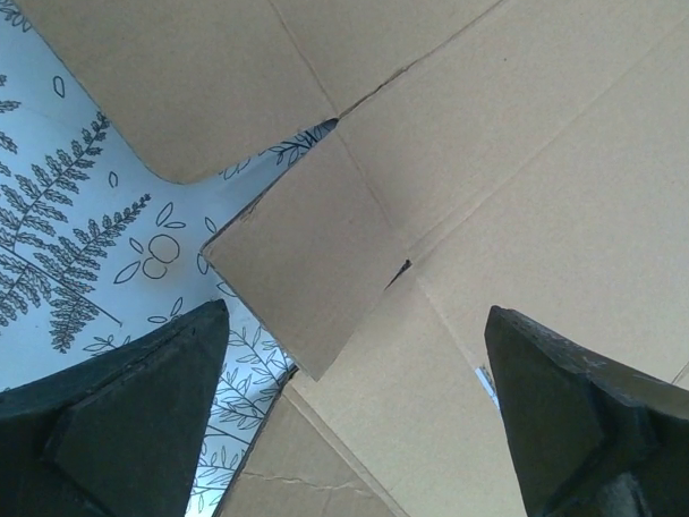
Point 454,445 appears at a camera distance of 21 cm.
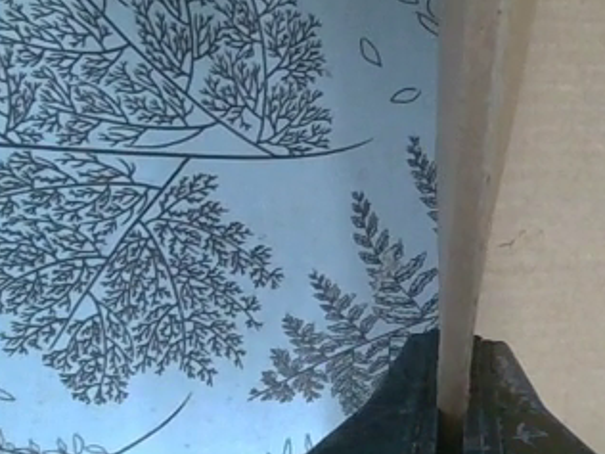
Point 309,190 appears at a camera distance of 19 cm.
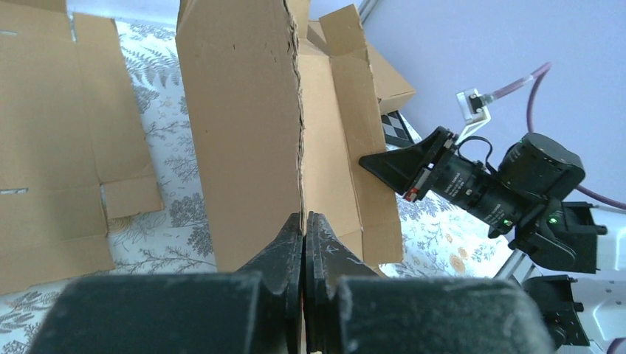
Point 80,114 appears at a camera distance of 39 cm.
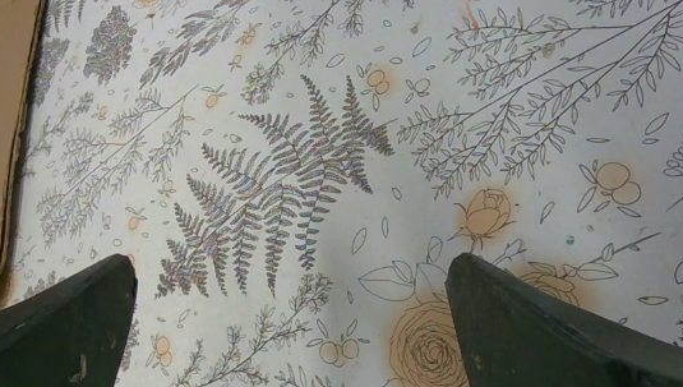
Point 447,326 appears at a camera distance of 21 cm.
